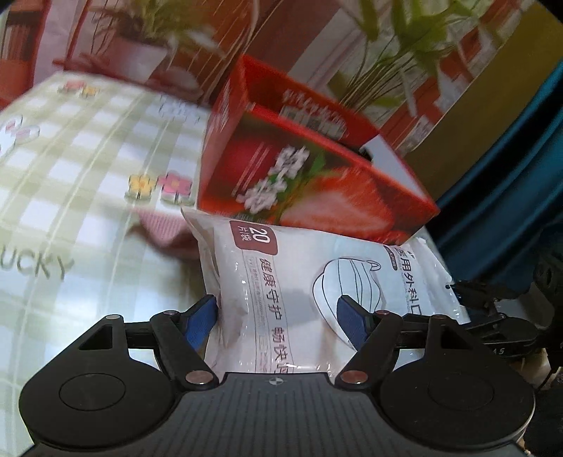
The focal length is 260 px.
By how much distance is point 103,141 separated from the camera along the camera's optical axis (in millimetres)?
252

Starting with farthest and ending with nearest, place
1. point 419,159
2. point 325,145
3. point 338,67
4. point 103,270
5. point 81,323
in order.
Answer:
point 419,159 > point 338,67 > point 325,145 > point 103,270 > point 81,323

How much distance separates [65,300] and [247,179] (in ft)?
0.63

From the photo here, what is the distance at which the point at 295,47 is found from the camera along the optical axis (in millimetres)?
430

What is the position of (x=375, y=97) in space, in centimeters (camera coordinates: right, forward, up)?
(23.8, 53.0, 33.1)

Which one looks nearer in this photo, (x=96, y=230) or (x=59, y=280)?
(x=59, y=280)

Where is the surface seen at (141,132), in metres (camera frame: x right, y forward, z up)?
(-0.178, 0.297, 0.138)

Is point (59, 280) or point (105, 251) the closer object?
point (59, 280)

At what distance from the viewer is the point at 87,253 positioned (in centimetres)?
17.4

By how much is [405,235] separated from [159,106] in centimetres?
43.1

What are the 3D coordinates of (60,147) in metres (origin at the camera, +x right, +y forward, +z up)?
(-0.244, 0.210, 0.102)

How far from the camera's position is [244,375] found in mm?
60

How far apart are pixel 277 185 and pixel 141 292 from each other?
15.9 cm

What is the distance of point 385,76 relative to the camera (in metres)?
0.48

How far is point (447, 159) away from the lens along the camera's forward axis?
657 millimetres

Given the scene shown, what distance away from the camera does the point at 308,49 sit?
436 millimetres

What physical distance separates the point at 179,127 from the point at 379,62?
44.9cm

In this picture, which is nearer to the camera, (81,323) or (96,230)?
(81,323)

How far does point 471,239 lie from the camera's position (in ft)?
1.93

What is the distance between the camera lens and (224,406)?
0.05m

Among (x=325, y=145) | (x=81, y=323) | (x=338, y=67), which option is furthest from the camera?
(x=338, y=67)

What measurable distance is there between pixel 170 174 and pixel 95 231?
0.386 ft

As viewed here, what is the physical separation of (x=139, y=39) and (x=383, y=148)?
527mm
